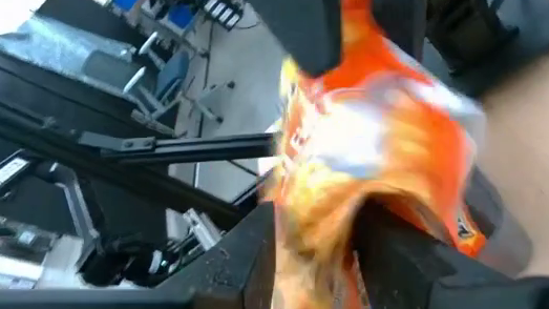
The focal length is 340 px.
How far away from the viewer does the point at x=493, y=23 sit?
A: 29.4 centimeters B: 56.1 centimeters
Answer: A
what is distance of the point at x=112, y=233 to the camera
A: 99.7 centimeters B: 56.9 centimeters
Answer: B
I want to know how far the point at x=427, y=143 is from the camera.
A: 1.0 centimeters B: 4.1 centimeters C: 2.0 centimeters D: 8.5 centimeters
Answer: D
